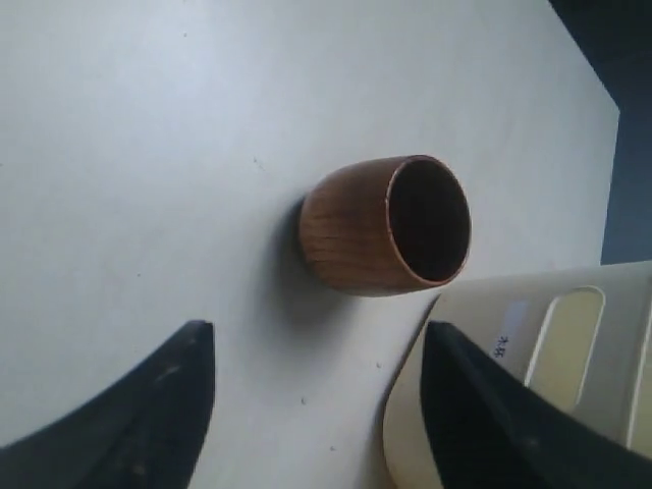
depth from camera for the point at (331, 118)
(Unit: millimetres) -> 317 mm from the camera.
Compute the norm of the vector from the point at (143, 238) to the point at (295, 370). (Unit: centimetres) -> Straight line: 10.7 cm.
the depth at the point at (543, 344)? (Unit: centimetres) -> Maybe 25.9 cm.
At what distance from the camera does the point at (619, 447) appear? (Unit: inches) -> Somewhere near 2.8 in.
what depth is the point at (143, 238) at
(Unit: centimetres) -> Estimated at 23.0 cm.
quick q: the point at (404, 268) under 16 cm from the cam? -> no
